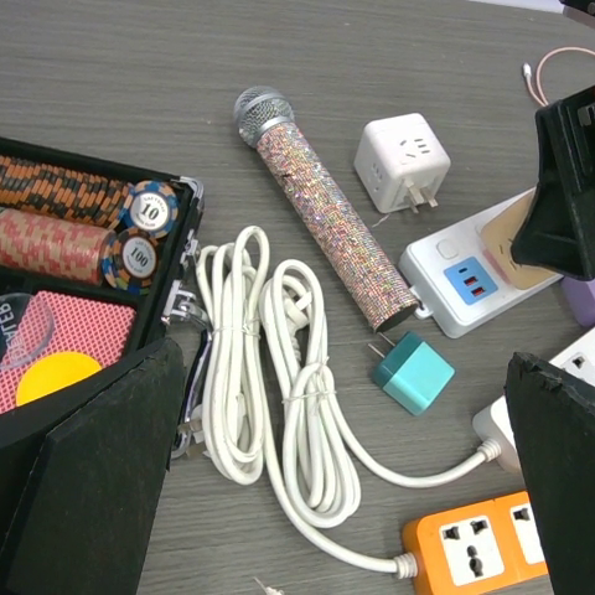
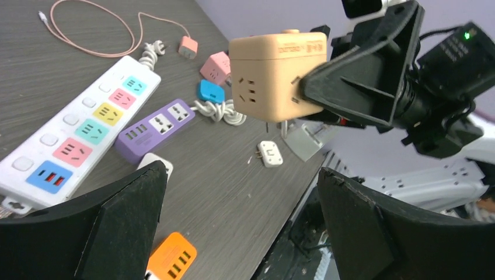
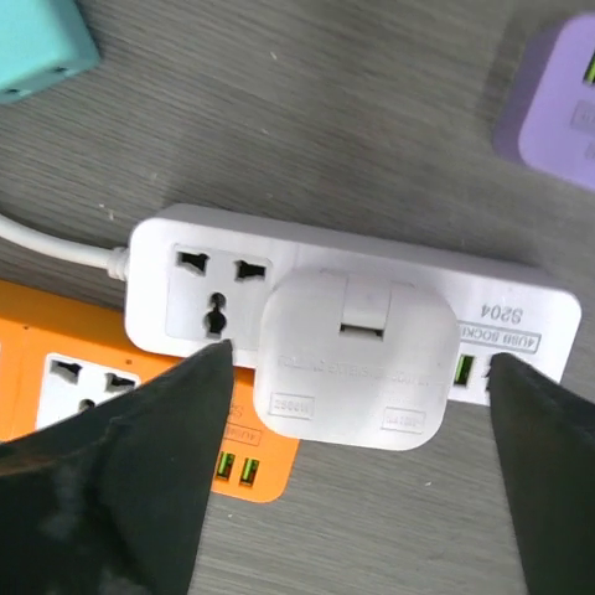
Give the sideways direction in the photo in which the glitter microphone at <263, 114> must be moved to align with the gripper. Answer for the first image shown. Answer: right
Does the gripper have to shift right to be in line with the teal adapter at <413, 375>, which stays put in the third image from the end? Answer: yes
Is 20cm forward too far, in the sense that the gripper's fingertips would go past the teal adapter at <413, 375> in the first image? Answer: yes
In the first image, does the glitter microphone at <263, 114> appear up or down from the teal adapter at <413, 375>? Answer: up
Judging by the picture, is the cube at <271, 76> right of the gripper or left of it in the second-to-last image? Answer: right
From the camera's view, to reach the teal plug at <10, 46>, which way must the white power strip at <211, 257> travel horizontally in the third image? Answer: left
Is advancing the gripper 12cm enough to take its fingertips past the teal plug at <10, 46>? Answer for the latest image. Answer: yes
